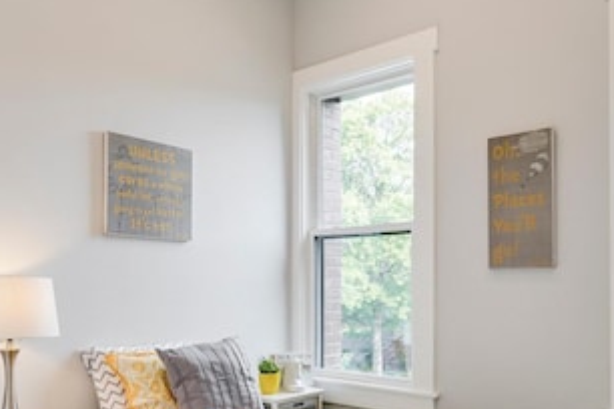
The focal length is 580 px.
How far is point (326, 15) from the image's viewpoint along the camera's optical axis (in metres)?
3.71

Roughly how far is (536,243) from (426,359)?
32.4 inches

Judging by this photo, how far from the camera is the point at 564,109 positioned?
2.62 metres

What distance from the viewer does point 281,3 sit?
3829 millimetres

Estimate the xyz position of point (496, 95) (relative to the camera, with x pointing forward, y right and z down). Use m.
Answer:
(2.86, 0.92, -0.51)

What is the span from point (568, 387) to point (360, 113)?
1968 millimetres

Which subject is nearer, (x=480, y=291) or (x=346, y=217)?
(x=480, y=291)

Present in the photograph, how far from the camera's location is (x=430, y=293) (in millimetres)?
2957

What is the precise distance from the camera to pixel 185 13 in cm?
328

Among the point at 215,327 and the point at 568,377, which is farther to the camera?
the point at 215,327

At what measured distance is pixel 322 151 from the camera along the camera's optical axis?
371 cm

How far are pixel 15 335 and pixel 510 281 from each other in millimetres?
2096

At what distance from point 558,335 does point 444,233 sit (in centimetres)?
77

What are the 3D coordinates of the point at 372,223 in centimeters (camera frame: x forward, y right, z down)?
(339, 39, 12)

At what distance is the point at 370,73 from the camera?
3.44 meters

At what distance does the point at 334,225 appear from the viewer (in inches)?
142

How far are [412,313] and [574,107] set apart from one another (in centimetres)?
127

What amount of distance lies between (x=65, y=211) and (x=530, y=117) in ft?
7.05

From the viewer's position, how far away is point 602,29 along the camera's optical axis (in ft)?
8.37

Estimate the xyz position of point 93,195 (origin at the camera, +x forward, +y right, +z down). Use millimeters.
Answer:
(2763, -966, -23)

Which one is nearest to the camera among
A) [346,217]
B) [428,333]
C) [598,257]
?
[598,257]

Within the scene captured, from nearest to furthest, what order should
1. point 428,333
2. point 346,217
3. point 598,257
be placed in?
1. point 598,257
2. point 428,333
3. point 346,217
